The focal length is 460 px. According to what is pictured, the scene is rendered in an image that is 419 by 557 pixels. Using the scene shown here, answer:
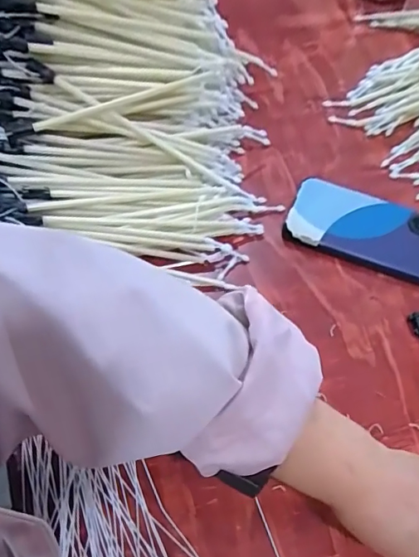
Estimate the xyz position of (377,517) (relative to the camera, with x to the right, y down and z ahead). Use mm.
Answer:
(108, 153, 262)

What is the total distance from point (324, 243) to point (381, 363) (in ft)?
0.434

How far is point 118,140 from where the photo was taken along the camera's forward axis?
19.61 inches

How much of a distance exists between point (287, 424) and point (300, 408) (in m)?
0.012

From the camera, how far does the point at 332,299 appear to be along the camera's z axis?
452 millimetres

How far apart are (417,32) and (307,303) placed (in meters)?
0.426

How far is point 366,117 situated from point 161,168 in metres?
0.249

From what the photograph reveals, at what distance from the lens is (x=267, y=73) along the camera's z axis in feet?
2.047

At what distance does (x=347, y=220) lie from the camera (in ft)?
1.625

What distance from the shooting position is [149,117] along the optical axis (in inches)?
20.06

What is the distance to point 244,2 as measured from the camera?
0.734 metres

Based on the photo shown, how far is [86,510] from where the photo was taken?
12.38 inches

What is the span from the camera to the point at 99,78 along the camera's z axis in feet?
1.631

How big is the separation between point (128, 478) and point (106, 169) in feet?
0.958

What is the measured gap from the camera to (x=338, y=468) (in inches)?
10.43

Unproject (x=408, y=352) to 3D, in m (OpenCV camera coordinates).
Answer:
(0.180, 0.074, 0.417)

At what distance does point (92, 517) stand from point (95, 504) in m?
0.011

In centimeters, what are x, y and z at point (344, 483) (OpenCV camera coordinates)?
(8.6, 13.0, 26.5)
